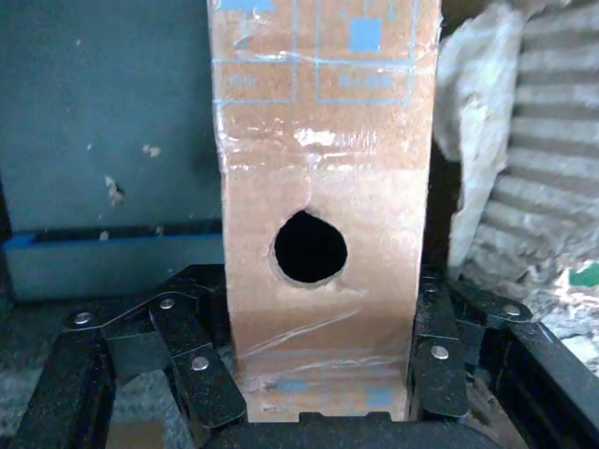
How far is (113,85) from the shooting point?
0.22 metres

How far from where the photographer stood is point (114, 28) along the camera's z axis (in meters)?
0.22

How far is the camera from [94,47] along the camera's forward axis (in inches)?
8.57

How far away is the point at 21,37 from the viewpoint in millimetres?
213
